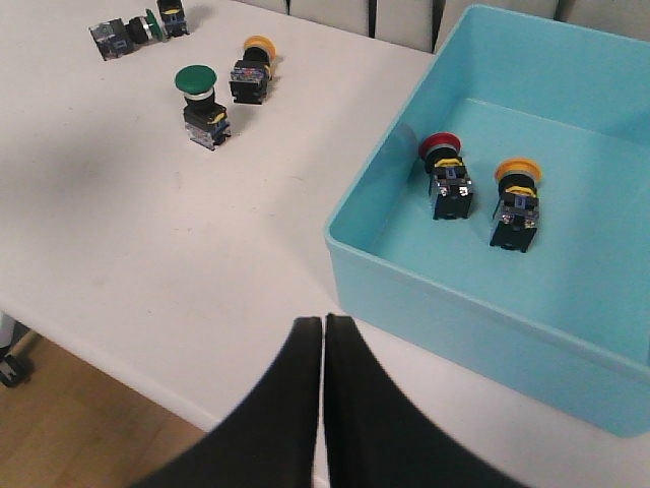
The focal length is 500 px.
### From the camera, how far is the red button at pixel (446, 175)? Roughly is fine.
44 cm

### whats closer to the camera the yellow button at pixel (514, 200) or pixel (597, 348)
Pixel (597, 348)

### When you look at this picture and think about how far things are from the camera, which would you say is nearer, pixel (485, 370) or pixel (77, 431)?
Pixel (485, 370)

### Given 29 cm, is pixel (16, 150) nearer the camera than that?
No

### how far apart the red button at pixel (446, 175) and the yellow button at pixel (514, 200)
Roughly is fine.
6 cm

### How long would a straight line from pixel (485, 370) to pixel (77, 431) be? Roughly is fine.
98 cm

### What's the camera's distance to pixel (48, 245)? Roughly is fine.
46 cm

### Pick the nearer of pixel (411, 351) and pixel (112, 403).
Pixel (411, 351)

